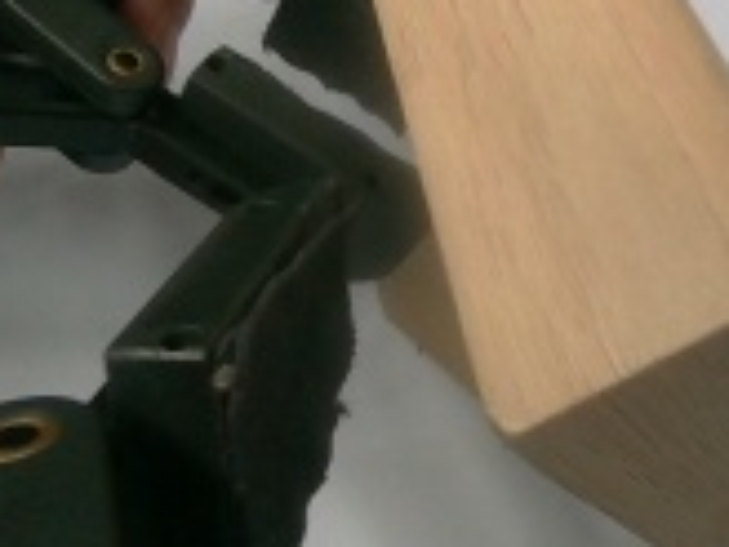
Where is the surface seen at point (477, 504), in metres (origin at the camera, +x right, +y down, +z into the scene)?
(0.022, 0.044, 0.188)

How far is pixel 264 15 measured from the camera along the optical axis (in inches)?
11.52

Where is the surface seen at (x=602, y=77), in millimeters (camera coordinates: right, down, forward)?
(21, -18, 84)

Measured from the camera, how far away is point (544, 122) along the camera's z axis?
85 mm

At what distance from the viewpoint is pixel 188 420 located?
7.3cm

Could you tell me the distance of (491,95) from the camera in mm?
90

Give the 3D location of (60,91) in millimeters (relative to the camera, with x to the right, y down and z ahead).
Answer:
(-40, -25, 137)

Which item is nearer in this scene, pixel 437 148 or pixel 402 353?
pixel 437 148

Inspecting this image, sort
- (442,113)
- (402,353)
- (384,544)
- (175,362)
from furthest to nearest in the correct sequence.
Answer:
(402,353)
(384,544)
(442,113)
(175,362)

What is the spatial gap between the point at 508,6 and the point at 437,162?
0.062ft

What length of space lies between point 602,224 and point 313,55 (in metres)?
0.103

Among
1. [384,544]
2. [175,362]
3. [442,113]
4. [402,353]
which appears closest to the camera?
[175,362]

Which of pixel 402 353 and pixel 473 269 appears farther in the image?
pixel 402 353

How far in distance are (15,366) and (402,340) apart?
0.286 ft

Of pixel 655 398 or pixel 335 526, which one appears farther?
pixel 335 526

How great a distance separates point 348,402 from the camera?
208 millimetres

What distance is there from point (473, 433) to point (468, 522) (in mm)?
19

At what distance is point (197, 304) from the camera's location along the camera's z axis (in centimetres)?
7.8

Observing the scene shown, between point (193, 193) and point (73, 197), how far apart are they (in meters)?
0.126

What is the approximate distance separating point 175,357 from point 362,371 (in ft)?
0.464

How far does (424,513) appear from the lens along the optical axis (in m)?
0.189

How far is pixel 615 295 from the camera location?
0.239 ft

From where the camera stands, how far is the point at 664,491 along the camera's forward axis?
85 millimetres
